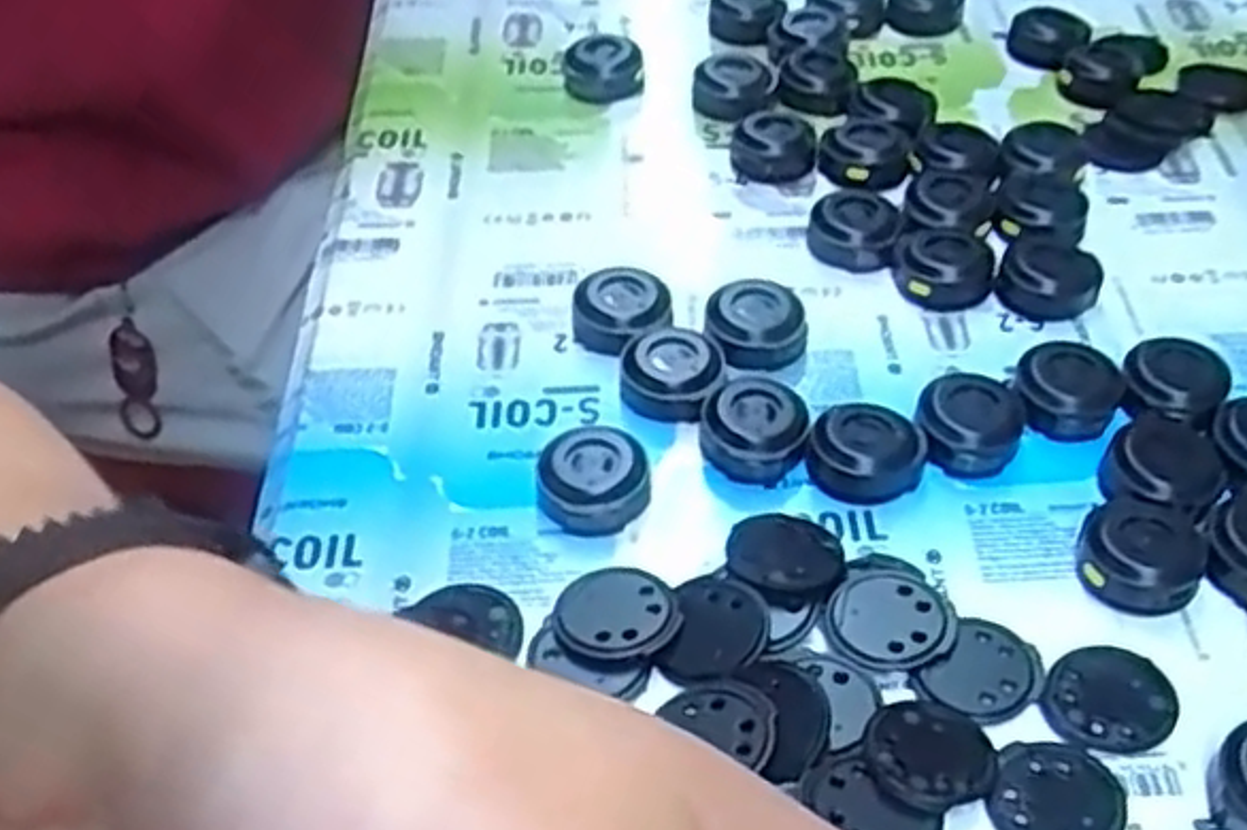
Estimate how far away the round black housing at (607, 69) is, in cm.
46.9
